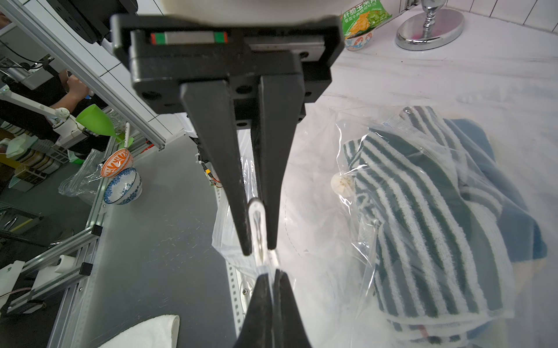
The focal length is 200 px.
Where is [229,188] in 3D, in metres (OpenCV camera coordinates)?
(-0.021, 0.007, 0.094)

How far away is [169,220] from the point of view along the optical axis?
1.701ft

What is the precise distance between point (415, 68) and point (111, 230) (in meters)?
0.948

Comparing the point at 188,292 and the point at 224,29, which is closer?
the point at 224,29

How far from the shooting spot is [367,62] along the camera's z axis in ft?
1.929

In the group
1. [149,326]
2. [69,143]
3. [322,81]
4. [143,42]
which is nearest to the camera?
[143,42]

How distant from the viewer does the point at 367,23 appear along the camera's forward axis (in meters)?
0.558

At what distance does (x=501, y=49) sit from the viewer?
0.449 metres

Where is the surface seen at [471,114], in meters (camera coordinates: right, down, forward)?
(0.402, -0.112, 0.391)

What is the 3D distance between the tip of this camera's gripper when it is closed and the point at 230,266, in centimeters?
33.5

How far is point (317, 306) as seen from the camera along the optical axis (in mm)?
306

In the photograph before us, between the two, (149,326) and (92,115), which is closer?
(149,326)

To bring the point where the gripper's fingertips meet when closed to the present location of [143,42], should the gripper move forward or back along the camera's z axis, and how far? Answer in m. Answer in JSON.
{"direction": "back", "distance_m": 0.019}

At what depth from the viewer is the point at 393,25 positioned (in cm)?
64.1

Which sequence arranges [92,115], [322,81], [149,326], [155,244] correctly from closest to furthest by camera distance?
[322,81], [149,326], [155,244], [92,115]

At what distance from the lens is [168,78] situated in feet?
0.253

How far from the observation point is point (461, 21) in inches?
19.95

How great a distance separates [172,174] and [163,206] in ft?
0.354

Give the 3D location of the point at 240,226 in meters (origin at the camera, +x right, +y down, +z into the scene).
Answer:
(-0.016, 0.025, 0.101)

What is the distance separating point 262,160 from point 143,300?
0.498m

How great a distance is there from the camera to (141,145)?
2.567ft

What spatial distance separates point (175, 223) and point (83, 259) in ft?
1.002

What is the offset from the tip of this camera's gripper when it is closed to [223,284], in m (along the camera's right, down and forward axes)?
(-0.094, 0.150, 0.286)

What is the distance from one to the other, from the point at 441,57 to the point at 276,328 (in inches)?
27.27

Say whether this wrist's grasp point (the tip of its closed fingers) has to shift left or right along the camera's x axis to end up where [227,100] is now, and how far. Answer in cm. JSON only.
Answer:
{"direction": "left", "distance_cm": 2.0}

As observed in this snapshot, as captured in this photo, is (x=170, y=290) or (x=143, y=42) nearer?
(x=143, y=42)

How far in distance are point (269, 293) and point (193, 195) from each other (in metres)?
0.506
